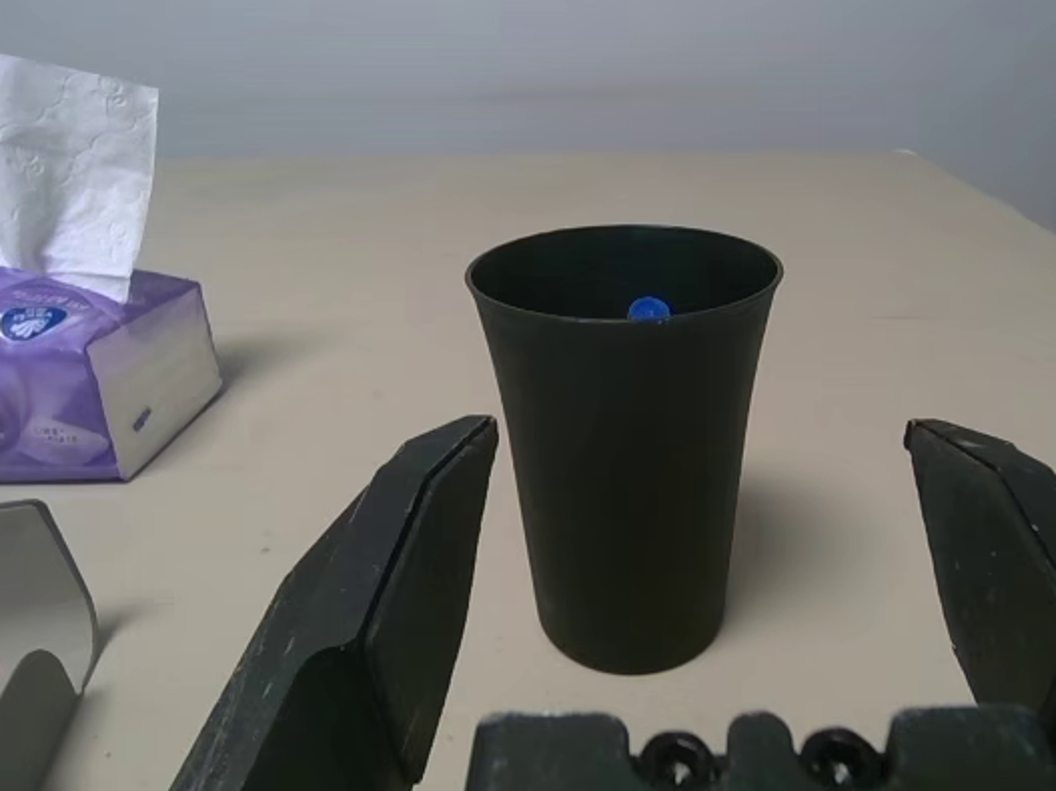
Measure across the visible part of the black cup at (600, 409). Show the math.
Real size ≈ 13.0 cm
Edge pixels: (560, 647), (632, 226)
Size in pixels = √((632 − 560)² + (647 − 226)²) = 427 px
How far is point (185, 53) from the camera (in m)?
1.30
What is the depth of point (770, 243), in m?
0.64
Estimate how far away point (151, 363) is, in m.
0.35
